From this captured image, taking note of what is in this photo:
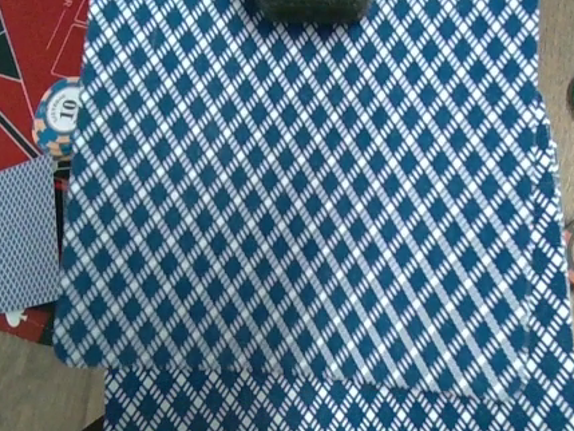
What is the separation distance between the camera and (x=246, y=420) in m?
0.068

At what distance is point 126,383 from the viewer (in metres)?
0.071

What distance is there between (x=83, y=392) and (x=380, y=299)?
0.273m

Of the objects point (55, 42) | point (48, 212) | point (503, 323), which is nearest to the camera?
point (503, 323)

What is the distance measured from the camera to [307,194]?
7.1 cm

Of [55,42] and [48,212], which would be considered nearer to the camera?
[48,212]

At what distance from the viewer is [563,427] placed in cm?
6.0

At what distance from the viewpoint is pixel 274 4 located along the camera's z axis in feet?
0.220

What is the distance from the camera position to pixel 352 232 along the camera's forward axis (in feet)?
0.224

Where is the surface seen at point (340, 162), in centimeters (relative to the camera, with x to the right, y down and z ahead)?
(0.7, -0.7, 7.0)

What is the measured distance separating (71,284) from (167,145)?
2.2 centimetres

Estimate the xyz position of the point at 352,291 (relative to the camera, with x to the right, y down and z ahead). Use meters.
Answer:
(0.009, 0.010, 0.067)

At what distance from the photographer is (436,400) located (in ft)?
0.207

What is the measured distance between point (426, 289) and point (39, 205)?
0.297 m

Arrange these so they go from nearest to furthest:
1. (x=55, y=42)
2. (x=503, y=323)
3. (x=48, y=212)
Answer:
1. (x=503, y=323)
2. (x=48, y=212)
3. (x=55, y=42)

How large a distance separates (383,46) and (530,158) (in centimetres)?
2.4

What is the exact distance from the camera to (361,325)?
6.6 centimetres

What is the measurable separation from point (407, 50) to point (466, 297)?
0.110ft

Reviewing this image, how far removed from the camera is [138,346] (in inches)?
2.79

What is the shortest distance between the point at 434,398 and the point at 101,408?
26.8 centimetres

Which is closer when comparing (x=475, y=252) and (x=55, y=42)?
(x=475, y=252)

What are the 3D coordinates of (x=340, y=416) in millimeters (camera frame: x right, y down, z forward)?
(7, 25, 65)
